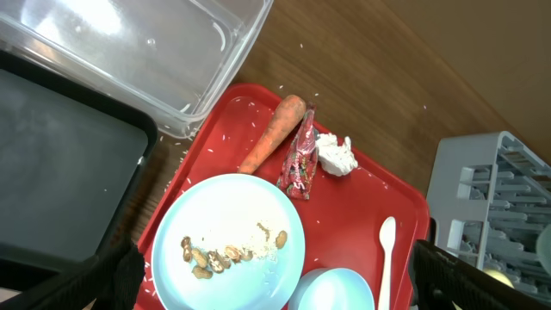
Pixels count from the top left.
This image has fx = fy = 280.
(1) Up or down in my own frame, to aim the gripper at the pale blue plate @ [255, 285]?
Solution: down
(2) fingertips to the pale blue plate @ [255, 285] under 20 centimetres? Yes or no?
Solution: no
